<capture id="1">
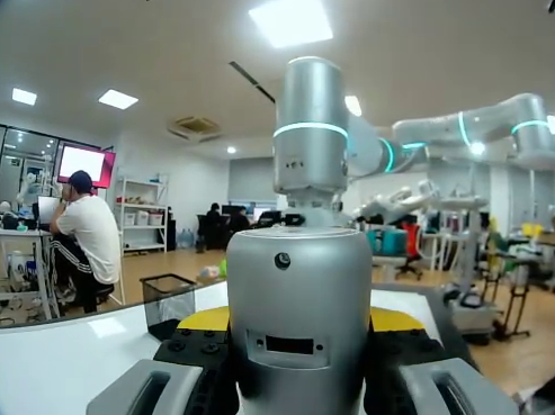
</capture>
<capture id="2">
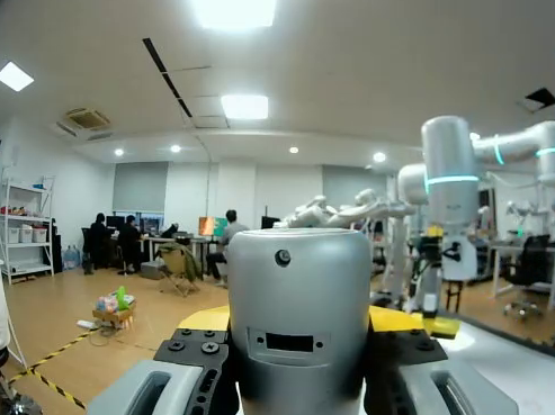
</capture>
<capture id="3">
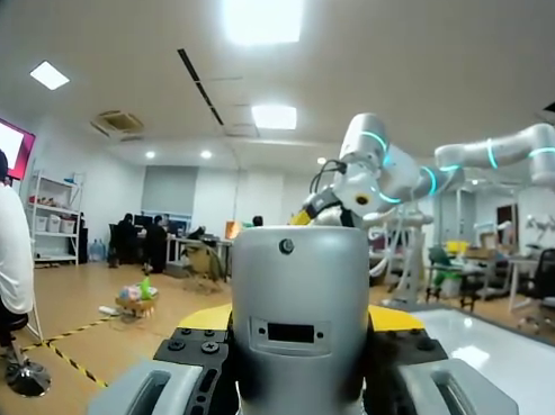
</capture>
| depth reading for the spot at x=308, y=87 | 8.2 feet |
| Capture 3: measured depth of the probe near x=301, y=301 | 0.2 feet |
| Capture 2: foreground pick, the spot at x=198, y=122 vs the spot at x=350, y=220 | the spot at x=350, y=220 |
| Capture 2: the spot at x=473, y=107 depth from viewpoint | 7.2 feet |
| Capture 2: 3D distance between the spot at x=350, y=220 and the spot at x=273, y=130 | 9.1 feet |
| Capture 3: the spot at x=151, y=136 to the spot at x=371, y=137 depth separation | 11.4 feet |
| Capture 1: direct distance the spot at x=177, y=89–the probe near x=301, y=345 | 11.7 feet |
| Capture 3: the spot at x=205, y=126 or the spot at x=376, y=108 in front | the spot at x=376, y=108 |
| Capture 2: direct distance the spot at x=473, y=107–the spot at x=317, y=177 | 10.9 feet |
